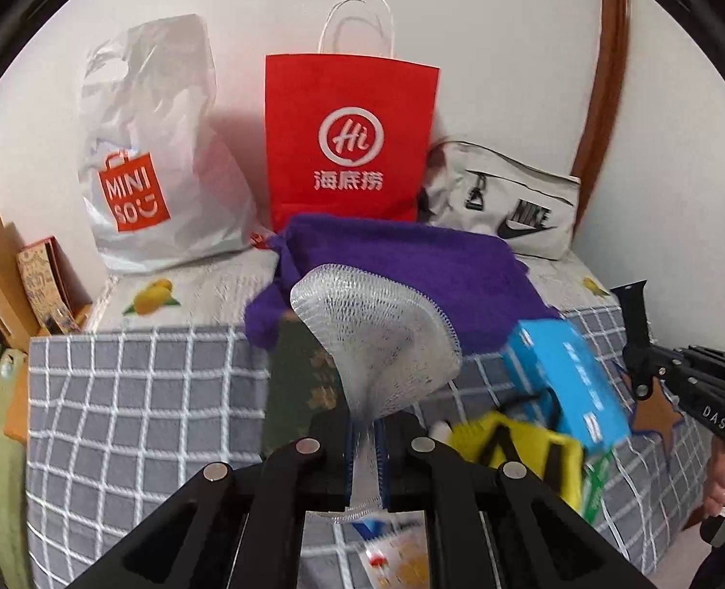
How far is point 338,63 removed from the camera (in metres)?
0.29

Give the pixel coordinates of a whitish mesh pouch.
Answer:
(377, 343)

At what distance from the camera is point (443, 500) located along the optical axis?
54mm

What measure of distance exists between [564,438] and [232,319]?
335 millimetres

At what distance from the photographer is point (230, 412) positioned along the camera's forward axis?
0.715ft

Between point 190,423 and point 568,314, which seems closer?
point 190,423

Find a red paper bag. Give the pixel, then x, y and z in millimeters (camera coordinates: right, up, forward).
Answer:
[349, 136], at (-17, 211, 357)

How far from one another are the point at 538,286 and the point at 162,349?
1.713 feet

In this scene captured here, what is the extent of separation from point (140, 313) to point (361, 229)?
1.066ft

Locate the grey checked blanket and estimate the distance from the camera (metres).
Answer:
(124, 387), 0.212 metres

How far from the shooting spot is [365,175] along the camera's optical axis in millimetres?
401

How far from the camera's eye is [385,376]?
0.09 m

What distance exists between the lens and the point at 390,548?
0.486 feet

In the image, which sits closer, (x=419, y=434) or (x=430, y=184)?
(x=419, y=434)

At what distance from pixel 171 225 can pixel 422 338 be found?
1.105 feet

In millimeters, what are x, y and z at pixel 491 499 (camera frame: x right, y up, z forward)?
(33, -52, 57)

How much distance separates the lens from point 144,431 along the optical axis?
191mm

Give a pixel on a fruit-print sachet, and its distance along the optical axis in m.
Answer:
(400, 566), 0.138 m

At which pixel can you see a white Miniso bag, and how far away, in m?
[149, 169], 0.238 m

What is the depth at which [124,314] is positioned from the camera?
0.28m

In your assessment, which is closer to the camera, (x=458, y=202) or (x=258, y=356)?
(x=258, y=356)

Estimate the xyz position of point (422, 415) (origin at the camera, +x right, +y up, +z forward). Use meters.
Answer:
(0.053, -0.107, 0.244)
